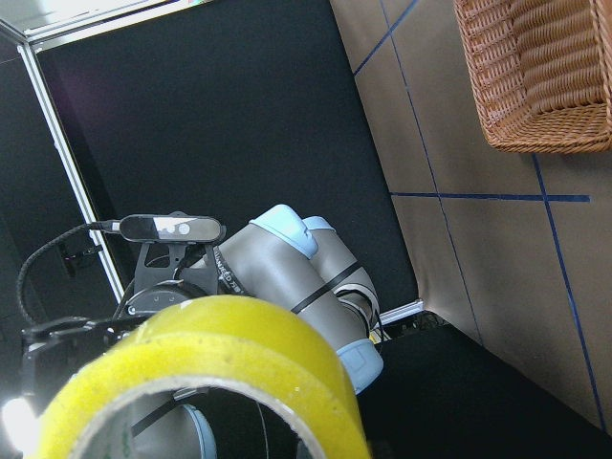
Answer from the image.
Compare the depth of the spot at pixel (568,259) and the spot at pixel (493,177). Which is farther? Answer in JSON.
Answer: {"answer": "spot at pixel (493,177)"}
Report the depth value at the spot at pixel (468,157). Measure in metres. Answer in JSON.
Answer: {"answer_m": 0.865}
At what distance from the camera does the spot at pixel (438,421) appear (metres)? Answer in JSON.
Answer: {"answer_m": 0.890}
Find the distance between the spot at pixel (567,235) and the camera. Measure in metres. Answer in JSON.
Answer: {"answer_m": 0.651}
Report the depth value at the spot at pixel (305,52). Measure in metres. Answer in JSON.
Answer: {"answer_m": 1.415}
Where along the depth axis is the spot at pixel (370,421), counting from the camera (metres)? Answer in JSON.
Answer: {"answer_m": 0.959}
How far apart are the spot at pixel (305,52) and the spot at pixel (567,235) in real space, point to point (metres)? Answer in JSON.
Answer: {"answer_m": 1.032}
